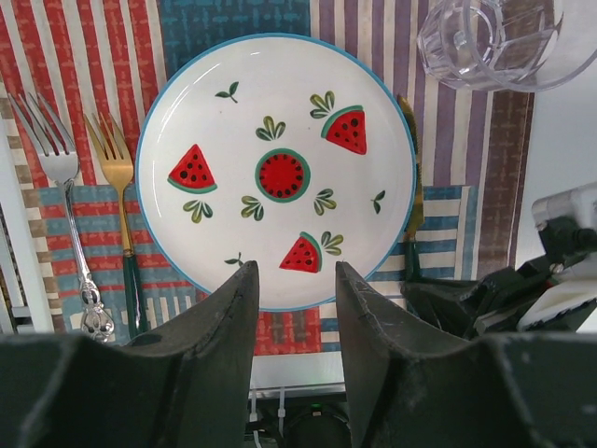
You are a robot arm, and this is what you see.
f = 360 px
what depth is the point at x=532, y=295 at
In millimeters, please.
198 millimeters.
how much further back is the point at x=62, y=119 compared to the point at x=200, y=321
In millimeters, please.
178 millimeters.
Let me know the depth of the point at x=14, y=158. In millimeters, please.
263 millimeters.
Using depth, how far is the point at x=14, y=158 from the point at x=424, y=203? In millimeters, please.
317 millimeters.
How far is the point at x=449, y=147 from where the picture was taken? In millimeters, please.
290 millimeters.
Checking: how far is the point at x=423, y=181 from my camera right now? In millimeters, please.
296 millimeters.
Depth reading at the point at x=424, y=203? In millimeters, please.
301 millimeters.
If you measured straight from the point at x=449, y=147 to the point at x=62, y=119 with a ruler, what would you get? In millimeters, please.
296 millimeters.
